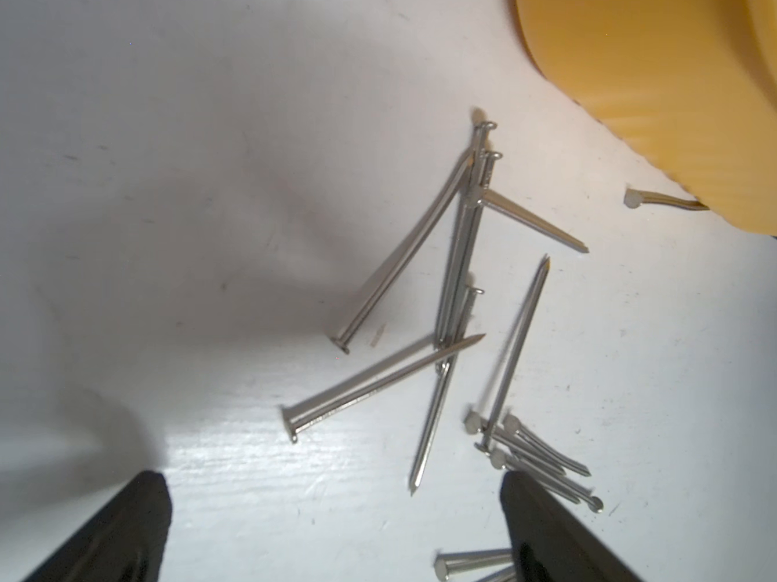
<question>if the hand moves 30 millimetres straight ahead, does it still fall short of the loose nails located at <455, 289></question>
<answer>yes</answer>
<question>how do i move the hand so it points straight at the loose nails located at <455, 289>, left/right and up/down
I need it in mm. Tell me briefly.</question>
<answer>40 millimetres right and 22 millimetres up in the gripper frame.</answer>
